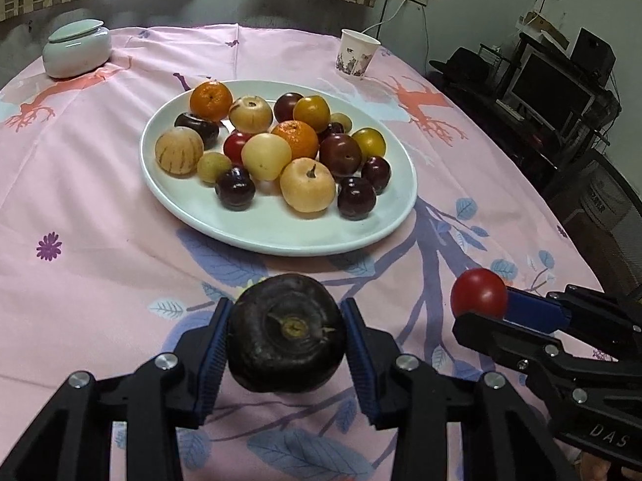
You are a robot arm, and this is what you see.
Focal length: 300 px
If the lidded pale ceramic jar tows the dark purple round fruit near (286, 338) behind it, which way is the pair heading in the image, left or right?
=> left
To make the paper cup as far from the camera as the dark purple round fruit near (286, 338), which way would the paper cup need to move, toward the camera or away from the camera?
=> toward the camera
If a robot asked for the item further left, in the camera's view, chose wrongly, which did it take, the dark purple round fruit near (286, 338) or the lidded pale ceramic jar?
=> the dark purple round fruit
For someone facing the lens head-on, which arm, left or right, would have to reach across their body to touch the pink floral cloth near (64, 220)?
=> left
Swinging the camera left or right: which one points it more at the pink floral cloth near (64, 220)?
=> left
If the paper cup and the dark purple round fruit near (286, 338) were lined up directly in front of the lens without changing how far each is from it, which would be at least partly hidden, the paper cup or the dark purple round fruit near (286, 338)?
=> the paper cup
